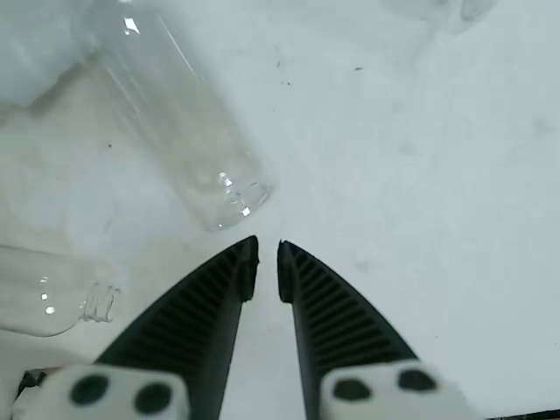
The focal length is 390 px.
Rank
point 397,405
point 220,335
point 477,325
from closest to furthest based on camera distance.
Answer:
1. point 397,405
2. point 220,335
3. point 477,325

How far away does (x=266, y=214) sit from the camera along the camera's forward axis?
201mm

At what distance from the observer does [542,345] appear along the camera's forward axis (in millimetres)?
232

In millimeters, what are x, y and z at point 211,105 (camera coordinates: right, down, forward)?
(-34, -48, 179)

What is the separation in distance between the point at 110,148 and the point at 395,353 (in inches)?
6.32

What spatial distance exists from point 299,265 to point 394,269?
10.5 cm

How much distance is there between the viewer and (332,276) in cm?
11.6

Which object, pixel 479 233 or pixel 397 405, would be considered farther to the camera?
pixel 479 233

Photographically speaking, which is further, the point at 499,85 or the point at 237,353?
the point at 237,353

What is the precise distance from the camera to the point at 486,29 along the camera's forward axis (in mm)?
164

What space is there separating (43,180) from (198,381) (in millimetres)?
162

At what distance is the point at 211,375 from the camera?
90 millimetres

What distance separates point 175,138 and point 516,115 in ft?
0.512

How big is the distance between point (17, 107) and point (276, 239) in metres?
0.137

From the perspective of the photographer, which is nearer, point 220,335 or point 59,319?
point 220,335

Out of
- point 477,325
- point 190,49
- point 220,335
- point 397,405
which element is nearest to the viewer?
point 397,405

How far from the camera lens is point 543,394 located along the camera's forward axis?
0.813ft

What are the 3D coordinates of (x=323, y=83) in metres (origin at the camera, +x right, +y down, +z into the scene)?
(0.016, -0.056, 0.173)

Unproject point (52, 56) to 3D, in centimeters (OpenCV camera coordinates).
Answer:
(-10.2, -6.7, 17.2)

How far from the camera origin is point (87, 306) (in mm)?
228

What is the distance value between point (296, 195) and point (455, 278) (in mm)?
99

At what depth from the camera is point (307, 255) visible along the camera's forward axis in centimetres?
12.7

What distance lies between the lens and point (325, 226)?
0.665 feet
